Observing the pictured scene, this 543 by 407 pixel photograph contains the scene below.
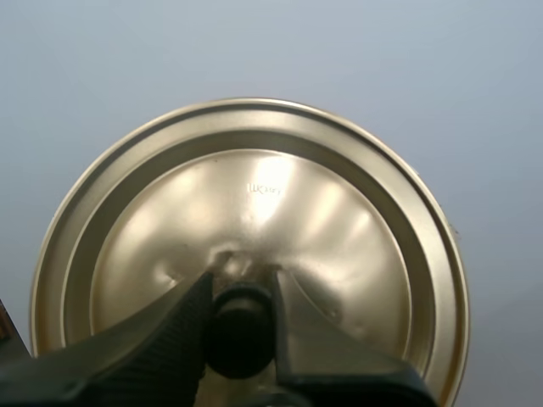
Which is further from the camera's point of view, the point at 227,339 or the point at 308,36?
the point at 308,36

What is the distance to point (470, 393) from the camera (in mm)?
533

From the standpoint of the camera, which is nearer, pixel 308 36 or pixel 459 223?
pixel 308 36

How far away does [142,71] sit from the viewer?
401 millimetres

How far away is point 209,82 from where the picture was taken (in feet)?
1.308

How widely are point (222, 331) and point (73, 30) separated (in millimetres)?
441

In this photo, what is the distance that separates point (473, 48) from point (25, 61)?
21.09 inches

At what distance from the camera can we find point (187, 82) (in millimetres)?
401

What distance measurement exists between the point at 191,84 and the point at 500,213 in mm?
426

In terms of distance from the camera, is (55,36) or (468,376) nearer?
(55,36)

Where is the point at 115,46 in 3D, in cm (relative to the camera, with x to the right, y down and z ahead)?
(-19.5, -18.9, 39.4)

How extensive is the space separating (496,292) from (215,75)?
48.5cm

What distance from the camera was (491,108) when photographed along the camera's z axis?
15.10 inches

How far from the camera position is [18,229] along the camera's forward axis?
481mm

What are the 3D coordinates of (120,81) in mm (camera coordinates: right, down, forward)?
(-196, -150, 407)

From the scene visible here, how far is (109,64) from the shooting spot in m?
0.401

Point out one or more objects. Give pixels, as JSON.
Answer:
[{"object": "gold lid", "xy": [246, 195]}]

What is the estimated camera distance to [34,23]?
0.392 metres
